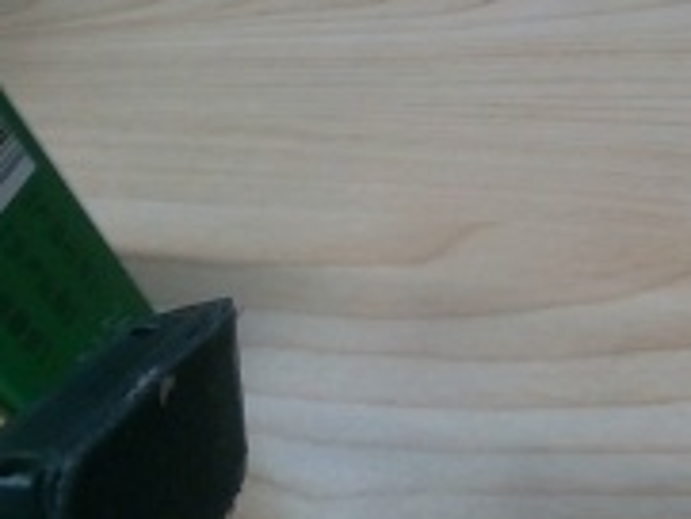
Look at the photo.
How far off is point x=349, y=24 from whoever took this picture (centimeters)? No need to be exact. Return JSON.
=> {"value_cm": 25}
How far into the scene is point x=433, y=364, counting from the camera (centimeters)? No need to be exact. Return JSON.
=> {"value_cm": 15}
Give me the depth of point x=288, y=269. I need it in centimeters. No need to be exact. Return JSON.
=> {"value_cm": 18}
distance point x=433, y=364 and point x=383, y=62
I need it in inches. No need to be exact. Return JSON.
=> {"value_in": 4}
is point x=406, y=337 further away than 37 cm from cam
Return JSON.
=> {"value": false}
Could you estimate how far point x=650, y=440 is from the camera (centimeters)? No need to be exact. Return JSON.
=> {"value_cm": 13}
